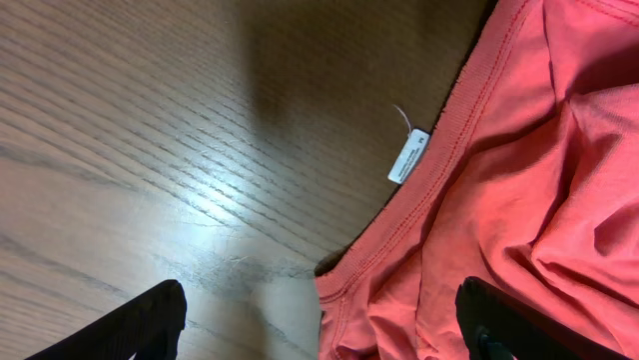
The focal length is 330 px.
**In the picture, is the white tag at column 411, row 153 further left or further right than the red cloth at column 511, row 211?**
left

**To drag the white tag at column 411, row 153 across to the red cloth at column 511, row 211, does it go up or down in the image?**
down

